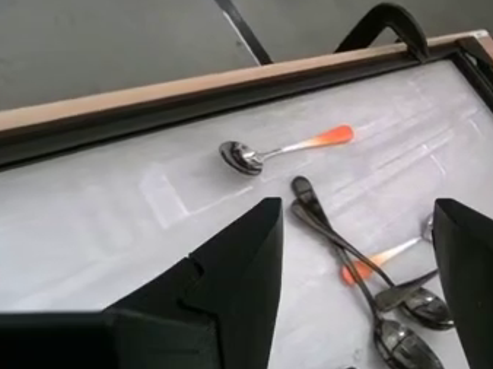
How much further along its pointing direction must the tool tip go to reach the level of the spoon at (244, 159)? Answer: 26.1 centimetres from the fingertips.
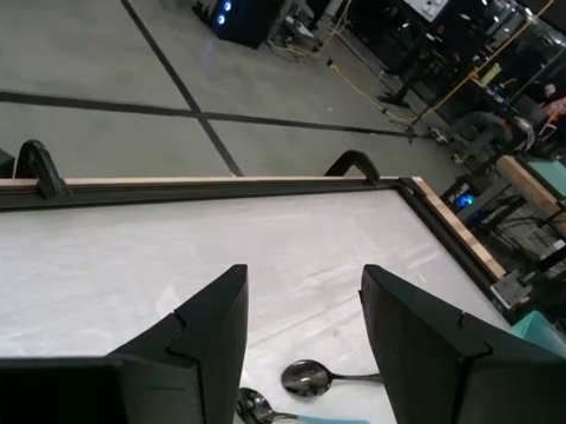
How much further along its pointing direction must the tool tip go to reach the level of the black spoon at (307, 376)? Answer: 22.1 centimetres from the fingertips.
